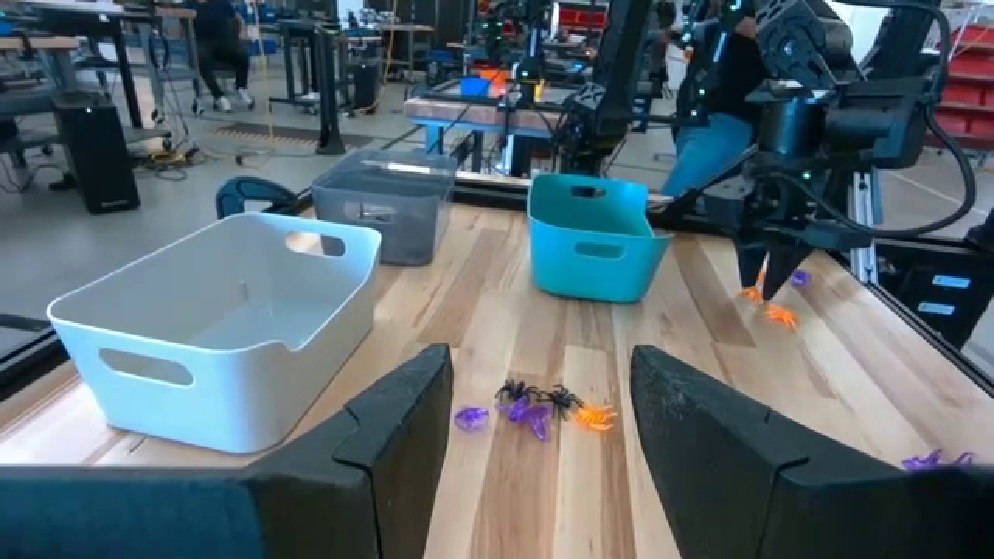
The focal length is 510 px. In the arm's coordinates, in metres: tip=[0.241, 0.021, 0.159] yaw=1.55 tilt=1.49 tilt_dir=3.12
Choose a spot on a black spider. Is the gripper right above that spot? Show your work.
Black spider: at (561, 396)
Where the gripper would land: below the image
Error right in the image ≈ 0.046 m
Error up in the image ≈ 0.214 m
Image right, in the arm's axes = (cos(yaw), sin(yaw)) = (cos(1.55), sin(1.55)) = (0.021, 1.000)
Image up, in the arm's axes = (-sin(yaw), cos(yaw)) = (-1.000, 0.021)
Move = error right × image right + error up × image up = 0.046 × (0.021, 1.000) + 0.214 × (-1.000, 0.021) = (-0.213, 0.050) m
Target = tip + move = (0.241, 0.021) + (-0.213, 0.050) = (0.028, 0.071) m
Distance to move = √((-0.213)² + 0.050²) = 0.219 m
Lined up (within 0.02 m)? 0.219 ≥ 0.02, so no
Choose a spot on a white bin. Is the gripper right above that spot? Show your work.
White bin: at (212, 334)
Where the gripper would land: below the image
Error right in the image ≈ -0.235 m
Error up in the image ≈ 0.259 m
Image right, in the arm's axes = (cos(yaw), sin(yaw)) = (cos(1.55), sin(1.55)) = (0.021, 1.000)
Image up, in the arm's axes = (-sin(yaw), cos(yaw)) = (-1.000, 0.021)
Move = error right × image right + error up × image up = -0.235 × (0.021, 1.000) + 0.259 × (-1.000, 0.021) = (-0.264, -0.230) m
Target = tip + move = (0.241, 0.021) + (-0.264, -0.230) = (-0.023, -0.209) m
Distance to move = √((-0.264)² + (-0.230)²) = 0.350 m
Lined up (within 0.02 m)? 0.350 ≥ 0.02, so no
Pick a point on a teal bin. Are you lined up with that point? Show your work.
Teal bin: at (598, 249)
Where the gripper would land: below the image
Error right in the image ≈ 0.090 m
Error up in the image ≈ 0.366 m
Image right, in the arm's axes = (cos(yaw), sin(yaw)) = (cos(1.55), sin(1.55)) = (0.021, 1.000)
Image up, in the arm's axes = (-sin(yaw), cos(yaw)) = (-1.000, 0.021)
Move = error right × image right + error up × image up = 0.090 × (0.021, 1.000) + 0.366 × (-1.000, 0.021) = (-0.364, 0.098) m
Target = tip + move = (0.241, 0.021) + (-0.364, 0.098) = (-0.123, 0.119) m
Distance to move = √((-0.364)² + 0.098²) = 0.377 m
Lined up (within 0.02 m)? 0.377 ≥ 0.02, so no
